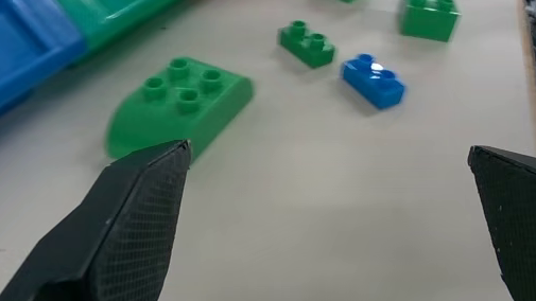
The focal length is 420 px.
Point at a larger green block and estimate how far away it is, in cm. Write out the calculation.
Position in the image: (191, 100)
Opposite edges: (143, 83), (208, 143)
Size in the image = √((208 - 143)² + (143 - 83)²) = 88 px
Physical size ≈ 3.4 cm
Distance from the camera = focal length × physical size / size in the image = 420 × 3.4 / 88 = 16.2 cm
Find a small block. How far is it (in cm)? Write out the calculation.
Position in the image: (378, 84)
Opposite edges: (362, 93), (384, 68)
Size in the image = √((384 - 362)² + (93 - 68)²) = 33 px
Physical size ≈ 1.6 cm
Distance from the camera = focal length × physical size / size in the image = 420 × 1.6 / 33 = 20.4 cm
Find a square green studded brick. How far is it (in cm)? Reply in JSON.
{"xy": [427, 12], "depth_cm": 24.8}
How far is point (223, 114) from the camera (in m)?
0.17
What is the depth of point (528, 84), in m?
0.22
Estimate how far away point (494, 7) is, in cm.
29.9
